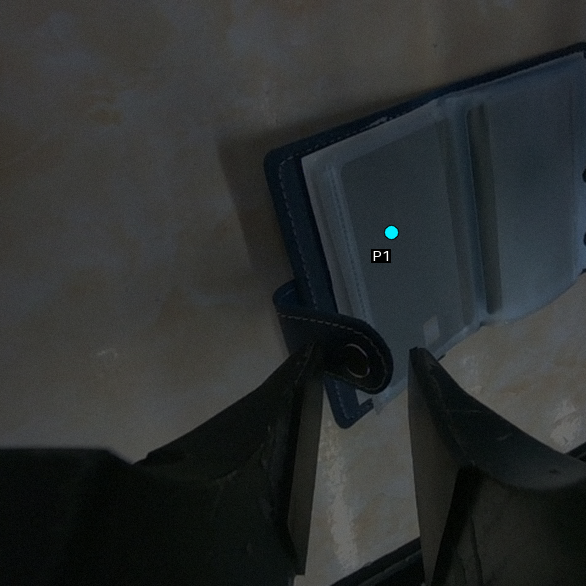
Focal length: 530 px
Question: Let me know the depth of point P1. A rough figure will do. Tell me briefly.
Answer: Somewhere near 179 millimeters.

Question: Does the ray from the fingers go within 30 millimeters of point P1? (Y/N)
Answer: Y

